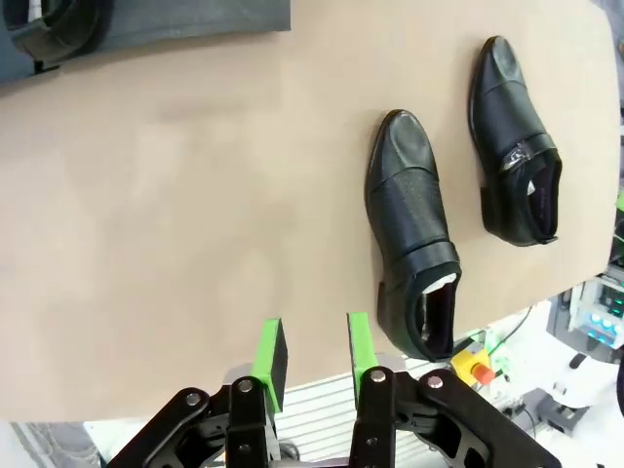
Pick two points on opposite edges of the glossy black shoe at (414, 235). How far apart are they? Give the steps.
Actual span: about 7.6 cm
Edge pixels: (376, 239), (448, 232)
Span in pixels = sqrt((448 - 376)^2 + (239 - 232)^2) = 72 px
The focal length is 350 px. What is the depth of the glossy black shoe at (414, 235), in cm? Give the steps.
Depth = focal length * actual span / span in pixels = 350 * 7.6 / 72 = 36.9 cm
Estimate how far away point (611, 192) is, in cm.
56.6
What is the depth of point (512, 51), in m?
0.36
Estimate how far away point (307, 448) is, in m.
0.64
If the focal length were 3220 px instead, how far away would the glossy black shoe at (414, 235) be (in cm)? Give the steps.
Depth = focal length * actual span / span in pixels = 3220 * 7.6 / 72 = 339.9 cm
